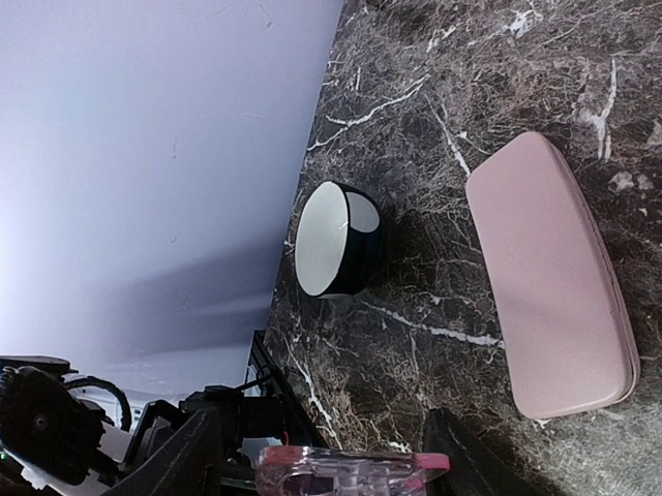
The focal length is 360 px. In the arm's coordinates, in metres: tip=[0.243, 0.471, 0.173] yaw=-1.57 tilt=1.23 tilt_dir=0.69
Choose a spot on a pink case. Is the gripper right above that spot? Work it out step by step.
Pink case: pixel (571, 348)
Where the gripper would land: (541, 389)
Gap right in the picture ≈ 0.020 m
Gap up in the picture ≈ 0.019 m
Picture right, in the arm's axes = (cos(yaw), sin(yaw)) = (cos(-1.57), sin(-1.57)) = (0.001, -1.000)
Picture up, in the arm's axes = (-sin(yaw), cos(yaw)) = (1.000, 0.001)
Move = gap right × picture right + gap up × picture up = 0.020 × (0.001, -1.000) + 0.019 × (1.000, 0.001) = (0.019, -0.020) m
Goal = tip + move = (0.243, 0.471) + (0.019, -0.020) = (0.262, 0.451) m
Length of the move = √(0.019² + (-0.020)²) = 0.028 m
Lined up (within 0.02 m)? 0.028 ≥ 0.02, so no
